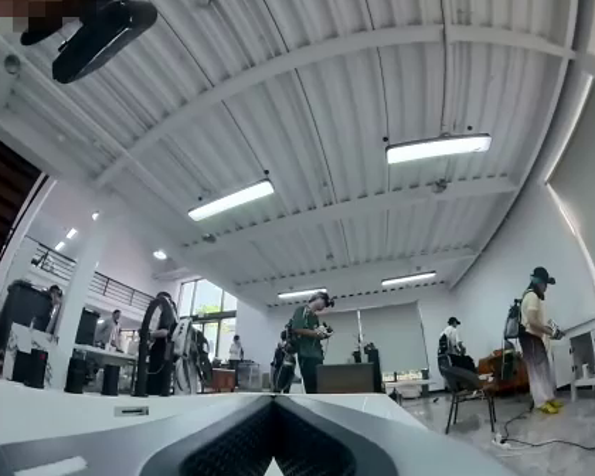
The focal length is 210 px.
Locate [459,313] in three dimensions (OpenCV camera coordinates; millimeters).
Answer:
(3737, 1530, 4095)

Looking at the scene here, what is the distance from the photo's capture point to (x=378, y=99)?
6.457 feet

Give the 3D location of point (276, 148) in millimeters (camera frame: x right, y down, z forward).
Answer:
(-213, -1001, 2358)

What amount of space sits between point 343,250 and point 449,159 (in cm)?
223.1

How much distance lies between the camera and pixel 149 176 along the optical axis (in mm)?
2164

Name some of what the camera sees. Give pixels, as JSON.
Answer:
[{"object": "ribbed white ceiling", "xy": [289, 64]}, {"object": "chair", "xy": [462, 391]}, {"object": "cap", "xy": [541, 275]}]

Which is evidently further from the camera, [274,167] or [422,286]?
[422,286]

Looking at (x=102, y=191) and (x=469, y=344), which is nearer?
(x=102, y=191)

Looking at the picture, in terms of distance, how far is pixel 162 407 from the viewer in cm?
43.7

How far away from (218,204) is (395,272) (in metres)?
3.57

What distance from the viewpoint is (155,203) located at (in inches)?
107.62

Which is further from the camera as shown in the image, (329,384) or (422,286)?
(422,286)

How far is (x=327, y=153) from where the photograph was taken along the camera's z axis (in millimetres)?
2458

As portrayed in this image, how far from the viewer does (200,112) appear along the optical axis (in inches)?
75.33

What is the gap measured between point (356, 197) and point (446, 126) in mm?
1417

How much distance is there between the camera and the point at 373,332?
4.45m

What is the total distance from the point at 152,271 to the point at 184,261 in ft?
6.53

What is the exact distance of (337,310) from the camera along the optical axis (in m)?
4.84
